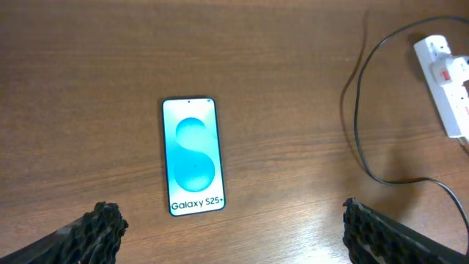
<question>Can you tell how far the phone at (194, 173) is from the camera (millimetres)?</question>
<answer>321 millimetres</answer>
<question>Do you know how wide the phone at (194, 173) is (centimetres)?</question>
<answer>7.3 centimetres</answer>
